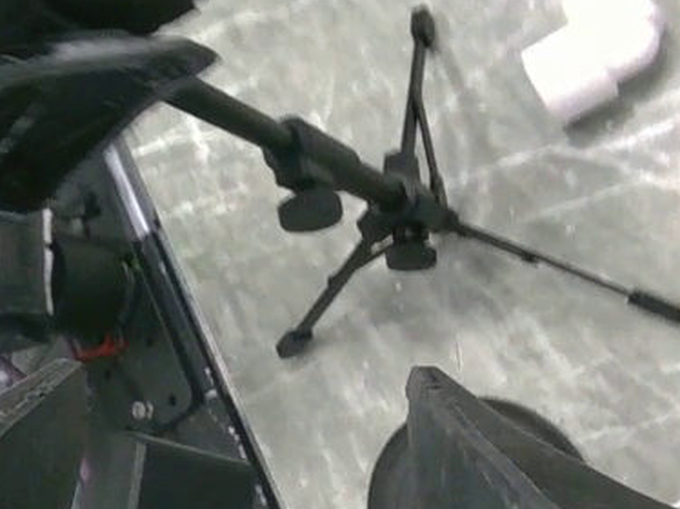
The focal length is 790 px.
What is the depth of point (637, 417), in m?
0.341
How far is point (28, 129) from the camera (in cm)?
19.2
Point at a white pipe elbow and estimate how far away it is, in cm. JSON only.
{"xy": [599, 48], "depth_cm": 33.4}
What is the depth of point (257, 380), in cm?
45.3
